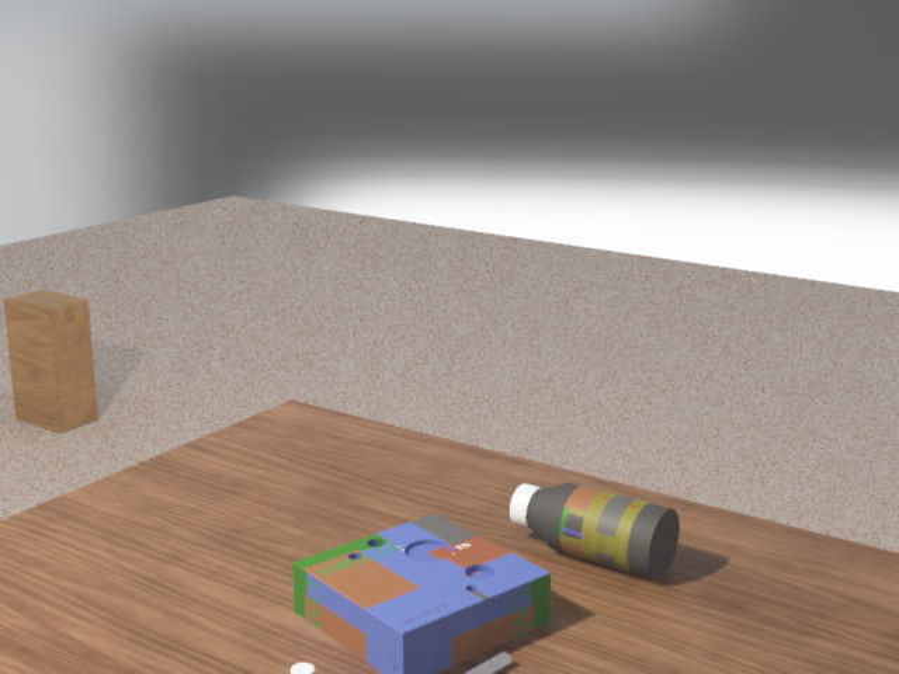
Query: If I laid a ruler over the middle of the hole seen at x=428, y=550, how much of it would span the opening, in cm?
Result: 3.1 centimetres
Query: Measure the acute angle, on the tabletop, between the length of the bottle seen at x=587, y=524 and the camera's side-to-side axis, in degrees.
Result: 34°
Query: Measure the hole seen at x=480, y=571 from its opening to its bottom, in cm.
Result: 0.5 centimetres
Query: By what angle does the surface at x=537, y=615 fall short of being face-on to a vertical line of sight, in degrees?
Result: 90°
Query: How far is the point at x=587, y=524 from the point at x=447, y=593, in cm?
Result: 13.4 centimetres
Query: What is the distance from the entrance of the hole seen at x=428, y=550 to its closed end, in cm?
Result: 0.3 centimetres
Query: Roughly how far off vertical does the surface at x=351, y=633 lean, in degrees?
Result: 0°
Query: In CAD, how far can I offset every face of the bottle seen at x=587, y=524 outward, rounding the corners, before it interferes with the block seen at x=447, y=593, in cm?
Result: 5.6 centimetres
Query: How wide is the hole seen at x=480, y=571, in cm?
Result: 1.9 centimetres
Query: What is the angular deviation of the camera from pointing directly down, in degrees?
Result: 73°
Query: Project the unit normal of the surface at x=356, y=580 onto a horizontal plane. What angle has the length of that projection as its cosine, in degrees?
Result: 90°
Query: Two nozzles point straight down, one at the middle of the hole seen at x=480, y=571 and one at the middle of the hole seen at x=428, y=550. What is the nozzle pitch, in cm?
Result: 4.3 centimetres
